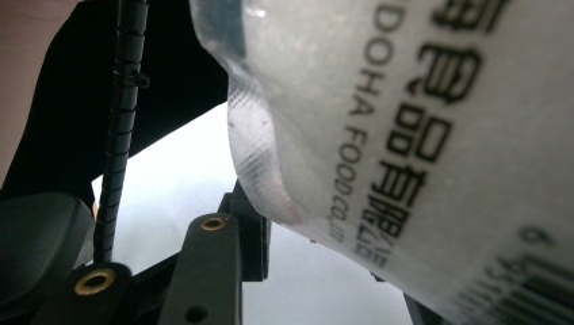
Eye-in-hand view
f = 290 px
Would you say the point at x=148, y=153 or the point at x=43, y=203 is farther from the camera?
Answer:
Checking the point at x=148, y=153 against the point at x=43, y=203, the farther from the camera turns out to be the point at x=148, y=153.
How far off is the point at x=293, y=308 from whoever took this picture?
Answer:
The distance from the camera to the point at x=293, y=308 comes out to 0.195 m.
Can you see whether the point at x=42, y=275 or the point at x=186, y=157 is farther from the camera?
Answer:
Given the point at x=42, y=275 and the point at x=186, y=157, the farther one from the lens is the point at x=186, y=157.
Check which of the point at x=46, y=243 and the point at x=214, y=136 is farther from the camera.
Answer:
Of the point at x=46, y=243 and the point at x=214, y=136, the one sitting further away is the point at x=214, y=136.
Tell me the distance between the point at x=186, y=157 and the point at x=293, y=308.
Answer:
The segment joining the point at x=186, y=157 and the point at x=293, y=308 has a length of 0.211 m.
So how far is the point at x=42, y=275 from the point at x=214, y=136?
Answer:
The direct distance between the point at x=42, y=275 and the point at x=214, y=136 works out to 0.215 m.
